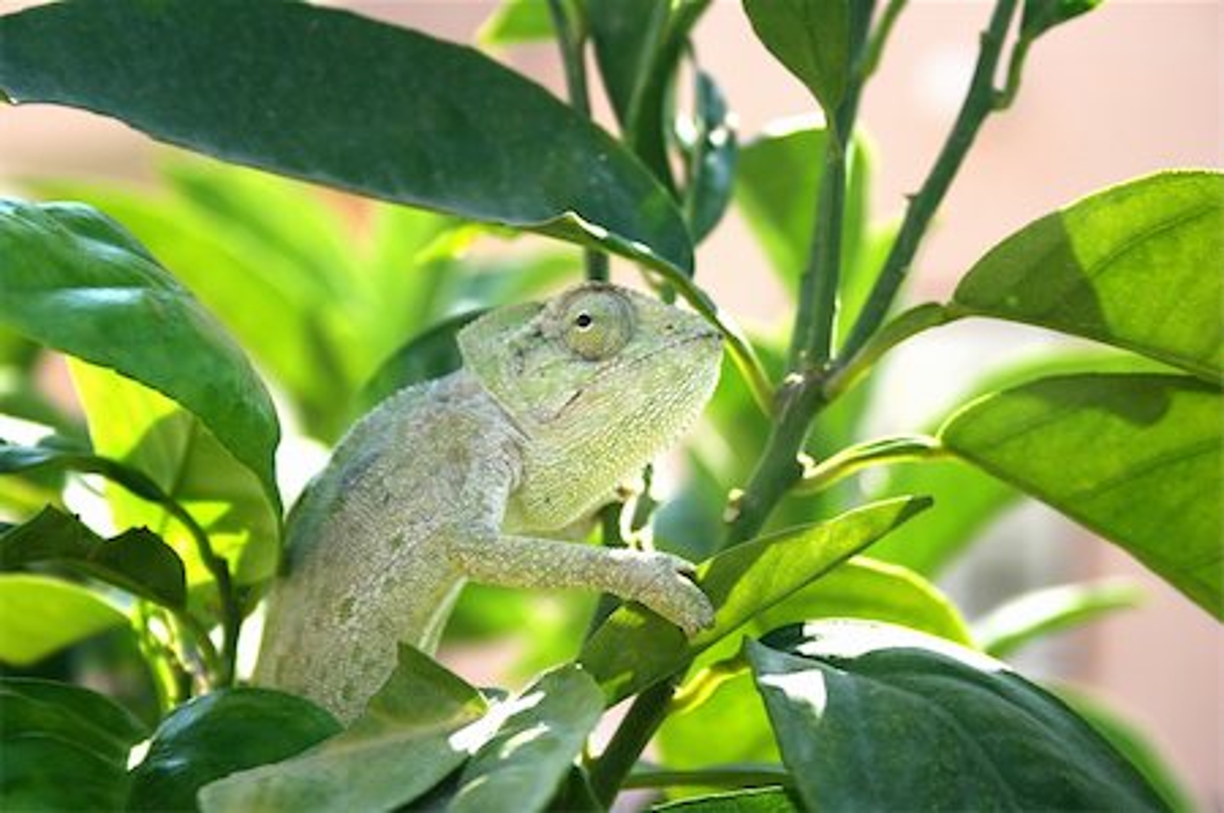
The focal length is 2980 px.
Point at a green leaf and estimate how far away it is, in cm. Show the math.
Position in the image: (733, 594)
Opposite edges: (591, 672), (923, 498)
Size in pixels = sqrt((923 - 591)^2 + (672 - 498)^2) = 375 px
Actual size: about 4.4 cm
Depth = focal length * actual size / size in pixels = 2980 * 4.4 / 375 = 35.0 cm
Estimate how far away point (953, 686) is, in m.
0.336
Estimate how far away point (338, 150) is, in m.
0.395
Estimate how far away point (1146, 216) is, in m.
0.376
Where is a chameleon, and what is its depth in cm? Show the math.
Position in the image: (488, 485)
Opposite edges: (254, 675), (705, 322)
Size in pixels = sqrt((705 - 254)^2 + (675 - 322)^2) = 573 px
Actual size: about 7.9 cm
Depth = focal length * actual size / size in pixels = 2980 * 7.9 / 573 = 41.1 cm
